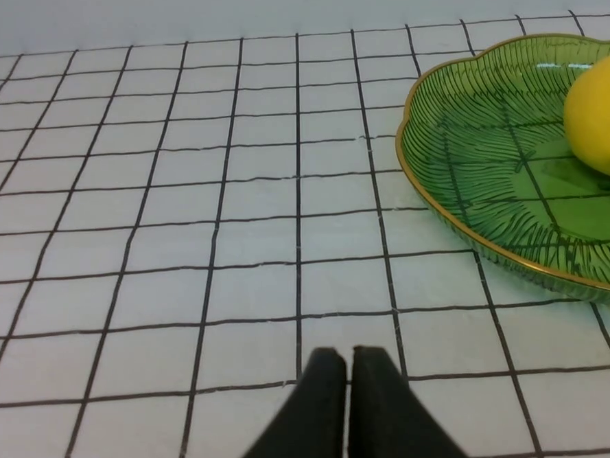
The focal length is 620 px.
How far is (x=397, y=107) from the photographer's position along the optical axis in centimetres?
46.1

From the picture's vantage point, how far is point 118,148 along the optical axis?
1.468 feet

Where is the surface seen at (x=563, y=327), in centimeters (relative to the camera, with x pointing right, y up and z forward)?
(12.5, -4.7, 29.4)

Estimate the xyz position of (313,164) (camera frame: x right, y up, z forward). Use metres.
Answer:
(0.006, 0.043, 0.415)

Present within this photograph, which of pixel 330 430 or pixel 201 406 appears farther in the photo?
pixel 201 406

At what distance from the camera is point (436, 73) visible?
418 millimetres

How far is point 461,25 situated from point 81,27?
33.8 centimetres

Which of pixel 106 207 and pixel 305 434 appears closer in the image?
pixel 305 434

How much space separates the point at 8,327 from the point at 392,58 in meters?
0.353

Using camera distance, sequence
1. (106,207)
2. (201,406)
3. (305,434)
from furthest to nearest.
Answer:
1. (106,207)
2. (201,406)
3. (305,434)

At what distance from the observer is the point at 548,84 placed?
439 mm

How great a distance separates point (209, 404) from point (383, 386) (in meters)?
0.199

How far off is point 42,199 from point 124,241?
0.078 meters

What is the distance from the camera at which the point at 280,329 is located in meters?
0.309

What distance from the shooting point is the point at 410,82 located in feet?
1.599

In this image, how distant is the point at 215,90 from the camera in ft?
1.645

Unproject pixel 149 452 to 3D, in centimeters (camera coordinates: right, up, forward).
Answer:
(-6.6, -9.4, 26.5)

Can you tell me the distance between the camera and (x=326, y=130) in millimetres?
444

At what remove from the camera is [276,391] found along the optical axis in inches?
11.09

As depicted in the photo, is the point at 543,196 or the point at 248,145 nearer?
the point at 543,196

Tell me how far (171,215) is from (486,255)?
0.191m

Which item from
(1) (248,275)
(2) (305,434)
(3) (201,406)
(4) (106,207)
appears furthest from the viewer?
(4) (106,207)

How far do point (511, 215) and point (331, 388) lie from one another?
0.284 meters
